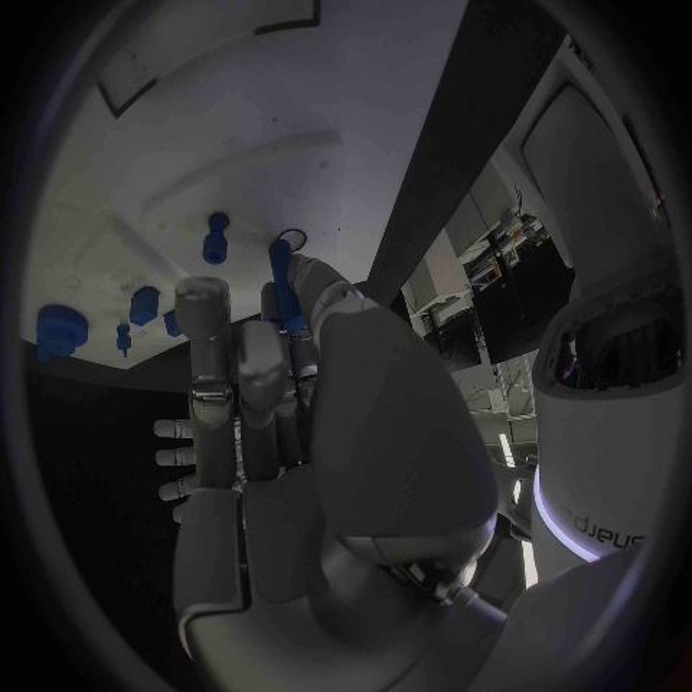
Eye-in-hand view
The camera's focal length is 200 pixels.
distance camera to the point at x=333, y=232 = 13.8cm.
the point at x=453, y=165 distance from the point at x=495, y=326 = 110.4cm.
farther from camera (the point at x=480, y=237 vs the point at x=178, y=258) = The point at x=480, y=237.
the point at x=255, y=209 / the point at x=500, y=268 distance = 106.4cm.
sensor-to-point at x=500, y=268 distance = 72.7cm.
